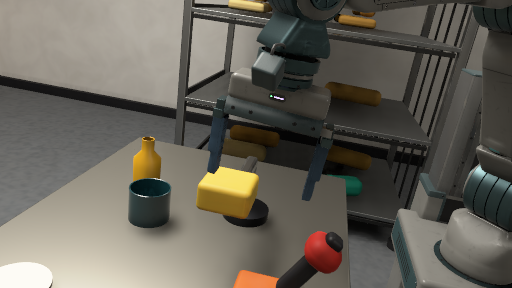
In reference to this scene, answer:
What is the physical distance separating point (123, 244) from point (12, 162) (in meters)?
2.551

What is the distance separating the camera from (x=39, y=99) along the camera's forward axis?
428.5 cm

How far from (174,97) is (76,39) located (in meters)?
1.241

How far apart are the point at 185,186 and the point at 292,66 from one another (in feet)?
2.325

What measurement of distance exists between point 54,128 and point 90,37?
122.3cm

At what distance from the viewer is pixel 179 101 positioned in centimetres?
240.8

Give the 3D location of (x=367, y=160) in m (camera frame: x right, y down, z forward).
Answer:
(0.853, 0.126, 3.018)

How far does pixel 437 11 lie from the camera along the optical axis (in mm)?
3539

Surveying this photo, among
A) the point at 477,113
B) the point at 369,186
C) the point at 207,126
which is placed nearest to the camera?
the point at 477,113

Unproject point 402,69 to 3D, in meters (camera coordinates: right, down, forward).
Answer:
(1.392, -0.708, 3.750)

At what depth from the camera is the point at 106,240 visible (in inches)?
30.97

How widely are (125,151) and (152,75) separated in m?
3.225

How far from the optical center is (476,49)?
357.5 centimetres

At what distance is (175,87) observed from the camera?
167.30 inches

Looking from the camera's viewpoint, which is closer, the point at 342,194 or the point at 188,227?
the point at 188,227

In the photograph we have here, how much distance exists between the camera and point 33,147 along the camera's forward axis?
123.29 inches

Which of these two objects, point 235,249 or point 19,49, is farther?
point 19,49

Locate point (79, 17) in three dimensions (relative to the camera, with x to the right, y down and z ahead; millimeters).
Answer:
(-1882, -1349, 4208)

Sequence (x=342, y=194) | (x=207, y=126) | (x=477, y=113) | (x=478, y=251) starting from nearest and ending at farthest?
(x=478, y=251) < (x=477, y=113) < (x=342, y=194) < (x=207, y=126)

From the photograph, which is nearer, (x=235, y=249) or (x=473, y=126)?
(x=235, y=249)

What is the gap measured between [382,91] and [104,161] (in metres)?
3.245

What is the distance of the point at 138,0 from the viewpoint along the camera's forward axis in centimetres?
402.8

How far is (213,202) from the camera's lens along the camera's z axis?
63.9cm
